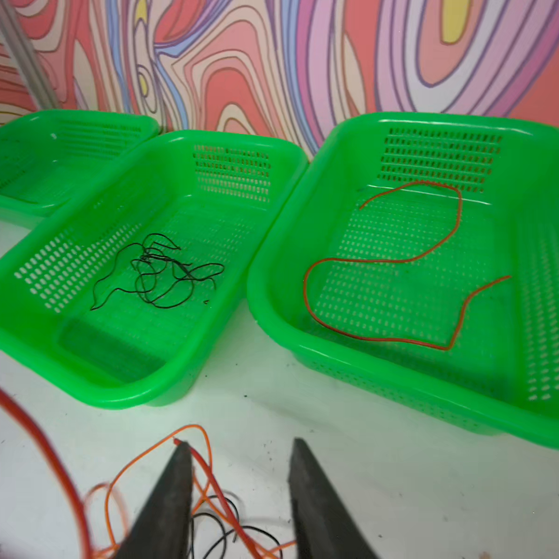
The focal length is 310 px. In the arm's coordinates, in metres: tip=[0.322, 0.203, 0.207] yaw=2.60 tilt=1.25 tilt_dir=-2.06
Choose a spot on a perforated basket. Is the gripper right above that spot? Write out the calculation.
Perforated basket: pixel (554, 371)
Going straight down, the gripper lands at: (276, 545)
Error right in the picture ~ 0.225 m
Error up in the picture ~ 0.088 m
Picture right, in the arm's axes = (cos(yaw), sin(yaw)) = (cos(2.60), sin(2.60)) = (-0.857, 0.516)
Picture up, in the arm's axes = (-sin(yaw), cos(yaw)) = (-0.516, -0.857)
Move = error right * picture right + error up * picture up = 0.225 * (-0.857, 0.516) + 0.088 * (-0.516, -0.857) = (-0.238, 0.041) m
Target = tip + move = (0.322, 0.203) + (-0.238, 0.041) = (0.084, 0.244) m
Distance to move = sqrt((-0.238)**2 + 0.041**2) = 0.242 m
Lined up (within 0.02 m)? 0.242 >= 0.02, so no
